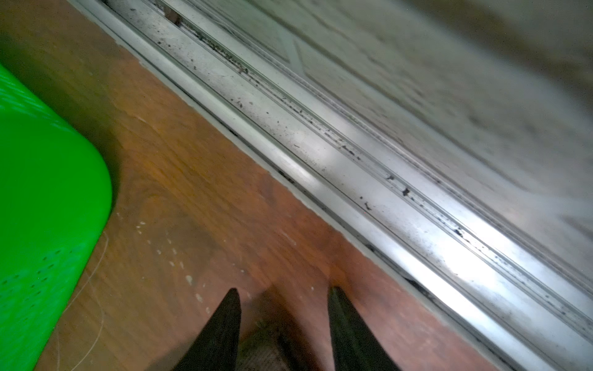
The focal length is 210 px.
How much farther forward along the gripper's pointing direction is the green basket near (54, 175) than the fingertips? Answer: 0.020 metres
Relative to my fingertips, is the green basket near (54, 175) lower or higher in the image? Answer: higher
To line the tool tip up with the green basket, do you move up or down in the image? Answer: up
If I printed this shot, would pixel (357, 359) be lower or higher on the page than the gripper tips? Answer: lower
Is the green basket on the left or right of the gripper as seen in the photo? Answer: left
